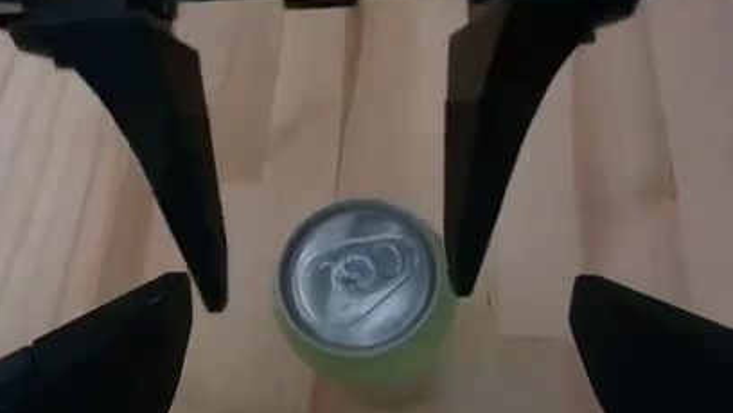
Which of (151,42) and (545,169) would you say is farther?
(545,169)

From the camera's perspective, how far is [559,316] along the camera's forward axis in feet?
0.99

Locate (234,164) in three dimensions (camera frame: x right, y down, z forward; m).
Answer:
(-0.083, -0.026, 0.360)

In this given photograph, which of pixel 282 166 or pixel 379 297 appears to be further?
pixel 282 166

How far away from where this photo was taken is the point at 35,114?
0.40m

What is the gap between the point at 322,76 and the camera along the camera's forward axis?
1.242ft

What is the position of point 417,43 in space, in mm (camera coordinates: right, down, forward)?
(33, -106, 379)

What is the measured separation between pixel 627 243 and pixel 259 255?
20.0 cm

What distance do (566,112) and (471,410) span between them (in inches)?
7.02

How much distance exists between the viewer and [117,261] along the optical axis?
1.128ft

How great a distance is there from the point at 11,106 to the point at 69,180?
0.09 metres

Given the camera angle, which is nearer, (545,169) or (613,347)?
(613,347)

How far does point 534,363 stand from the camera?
0.964 ft

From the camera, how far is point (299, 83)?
0.38 metres

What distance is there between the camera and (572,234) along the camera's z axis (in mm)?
317

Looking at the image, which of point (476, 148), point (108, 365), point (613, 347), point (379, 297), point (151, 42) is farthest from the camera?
point (379, 297)

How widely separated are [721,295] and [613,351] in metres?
0.24

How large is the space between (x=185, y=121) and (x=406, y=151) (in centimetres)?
21.8

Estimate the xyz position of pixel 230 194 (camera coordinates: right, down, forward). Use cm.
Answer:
(-8.3, -0.7, 35.2)

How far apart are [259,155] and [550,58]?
0.814 feet

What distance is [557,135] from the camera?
13.44 inches

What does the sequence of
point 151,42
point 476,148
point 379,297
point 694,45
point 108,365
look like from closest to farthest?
point 108,365, point 151,42, point 476,148, point 379,297, point 694,45

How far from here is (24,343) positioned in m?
0.33
